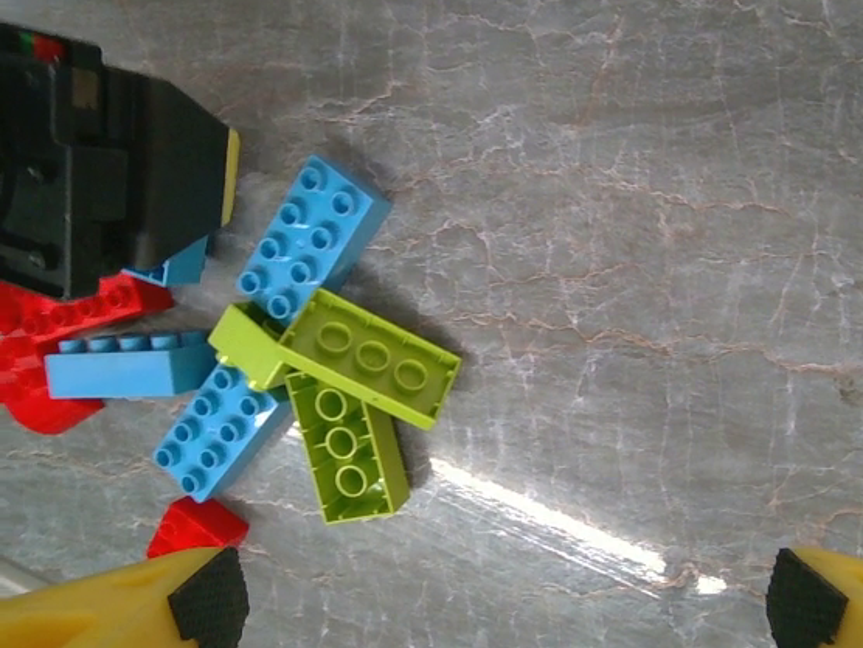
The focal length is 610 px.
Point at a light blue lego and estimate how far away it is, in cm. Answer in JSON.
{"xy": [332, 213], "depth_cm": 23.4}
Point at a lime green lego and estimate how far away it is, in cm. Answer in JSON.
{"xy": [350, 437], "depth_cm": 25.4}
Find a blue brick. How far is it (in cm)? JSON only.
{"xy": [228, 421], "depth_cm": 25.3}
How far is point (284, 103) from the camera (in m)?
0.25
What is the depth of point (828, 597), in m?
0.08
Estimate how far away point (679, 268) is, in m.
0.23
